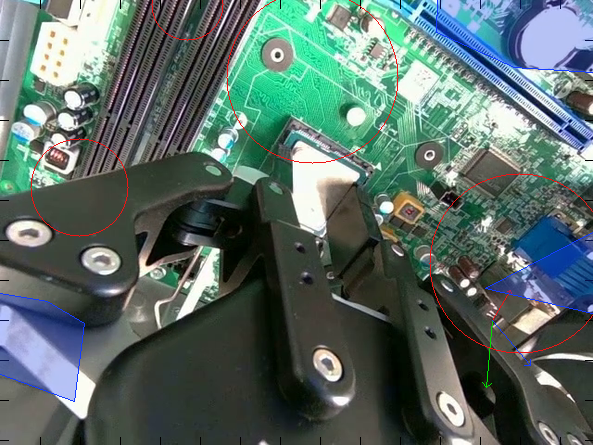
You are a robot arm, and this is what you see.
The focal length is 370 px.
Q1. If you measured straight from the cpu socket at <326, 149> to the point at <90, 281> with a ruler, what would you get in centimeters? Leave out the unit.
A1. 10.9

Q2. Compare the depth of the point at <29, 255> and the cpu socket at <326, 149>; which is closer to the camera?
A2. point at <29, 255>

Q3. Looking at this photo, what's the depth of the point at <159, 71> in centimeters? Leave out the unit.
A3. 13.4

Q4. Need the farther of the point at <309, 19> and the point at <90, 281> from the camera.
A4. point at <309, 19>

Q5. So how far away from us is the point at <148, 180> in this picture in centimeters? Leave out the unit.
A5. 9.1

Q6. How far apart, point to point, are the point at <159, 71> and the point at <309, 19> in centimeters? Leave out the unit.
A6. 5.8

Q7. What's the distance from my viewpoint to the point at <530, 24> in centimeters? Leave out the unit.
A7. 12.7

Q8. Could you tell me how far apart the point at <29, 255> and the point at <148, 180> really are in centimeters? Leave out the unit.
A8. 3.6

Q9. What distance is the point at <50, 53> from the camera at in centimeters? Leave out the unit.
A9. 12.6

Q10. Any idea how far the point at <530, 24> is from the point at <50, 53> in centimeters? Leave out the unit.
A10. 16.7

